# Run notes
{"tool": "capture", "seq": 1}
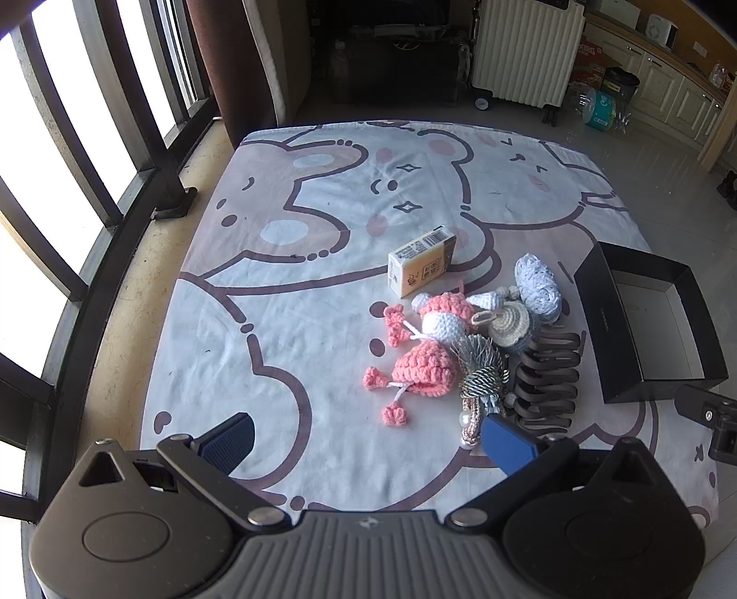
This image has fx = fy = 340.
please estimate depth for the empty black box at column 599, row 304 It's about 324 mm away.
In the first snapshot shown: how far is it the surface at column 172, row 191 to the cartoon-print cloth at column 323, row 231 Straight line: 329 mm.
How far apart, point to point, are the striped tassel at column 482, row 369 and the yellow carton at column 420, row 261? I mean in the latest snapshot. It's about 120 mm.
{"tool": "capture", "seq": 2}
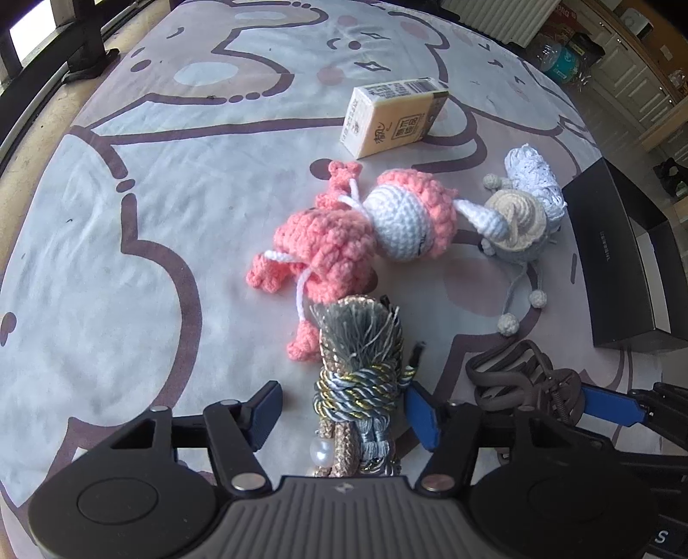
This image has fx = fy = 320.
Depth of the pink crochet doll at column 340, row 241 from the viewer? Maybe 136 mm.
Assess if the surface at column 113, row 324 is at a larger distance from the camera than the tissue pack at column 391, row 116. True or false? false
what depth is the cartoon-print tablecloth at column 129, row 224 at About 167 mm.
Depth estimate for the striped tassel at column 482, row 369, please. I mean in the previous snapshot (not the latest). Around 290 mm.
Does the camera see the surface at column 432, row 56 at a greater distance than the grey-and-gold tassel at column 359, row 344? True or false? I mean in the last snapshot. true
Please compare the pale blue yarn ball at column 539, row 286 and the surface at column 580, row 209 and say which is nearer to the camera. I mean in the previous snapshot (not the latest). The nearer one is the pale blue yarn ball at column 539, row 286.
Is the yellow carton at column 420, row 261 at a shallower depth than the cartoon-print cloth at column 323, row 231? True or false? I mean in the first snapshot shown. true
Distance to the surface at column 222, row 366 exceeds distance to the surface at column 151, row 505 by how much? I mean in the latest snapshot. The gap is 112 mm.
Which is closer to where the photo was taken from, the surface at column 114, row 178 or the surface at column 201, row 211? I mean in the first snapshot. The surface at column 114, row 178 is closer.
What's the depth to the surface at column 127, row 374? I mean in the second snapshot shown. 146 mm or so.
